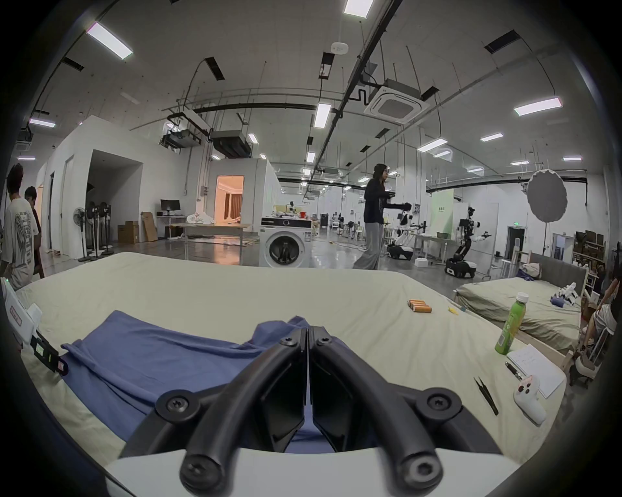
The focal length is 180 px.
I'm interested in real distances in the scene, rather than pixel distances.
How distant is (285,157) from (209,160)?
3.649 metres

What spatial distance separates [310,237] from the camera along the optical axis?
2.064 metres

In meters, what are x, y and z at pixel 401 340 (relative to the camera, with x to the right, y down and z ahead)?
(0.237, 0.241, 0.407)

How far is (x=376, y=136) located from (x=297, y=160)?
3.913 metres

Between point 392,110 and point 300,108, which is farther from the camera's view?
point 300,108

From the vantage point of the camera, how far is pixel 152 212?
4.181m

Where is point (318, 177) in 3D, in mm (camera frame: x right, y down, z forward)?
(347, -3257, 7925)

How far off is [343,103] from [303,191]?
16.119 feet

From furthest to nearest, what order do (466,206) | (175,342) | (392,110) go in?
(466,206)
(392,110)
(175,342)

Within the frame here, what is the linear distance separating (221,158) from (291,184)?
3325 mm

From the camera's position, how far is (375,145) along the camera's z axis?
305.29 inches

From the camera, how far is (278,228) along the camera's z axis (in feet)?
6.572

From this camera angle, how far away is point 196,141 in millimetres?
4807

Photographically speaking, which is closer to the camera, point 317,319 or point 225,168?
point 317,319

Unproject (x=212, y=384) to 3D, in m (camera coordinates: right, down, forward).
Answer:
(-0.172, 0.235, 0.231)

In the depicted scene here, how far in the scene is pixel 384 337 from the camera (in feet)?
1.398

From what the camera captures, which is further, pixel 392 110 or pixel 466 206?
pixel 466 206

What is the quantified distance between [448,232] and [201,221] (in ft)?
17.780

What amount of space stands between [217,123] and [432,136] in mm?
8780

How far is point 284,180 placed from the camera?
7918 mm

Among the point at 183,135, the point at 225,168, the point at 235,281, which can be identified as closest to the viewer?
the point at 235,281

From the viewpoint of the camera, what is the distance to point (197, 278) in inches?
28.06

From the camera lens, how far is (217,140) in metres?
4.733
